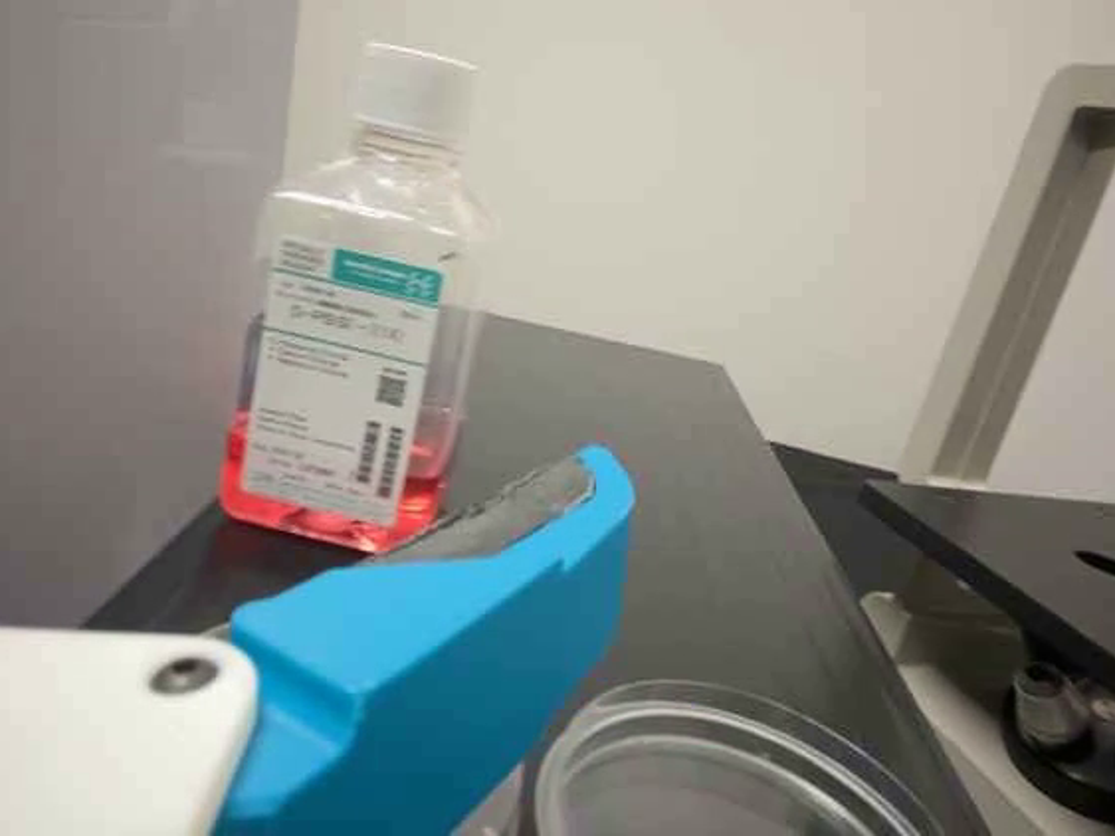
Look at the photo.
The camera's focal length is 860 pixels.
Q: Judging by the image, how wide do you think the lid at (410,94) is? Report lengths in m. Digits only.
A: 0.036
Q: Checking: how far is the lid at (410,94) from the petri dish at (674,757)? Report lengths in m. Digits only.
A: 0.209
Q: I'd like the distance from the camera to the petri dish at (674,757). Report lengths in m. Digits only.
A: 0.232
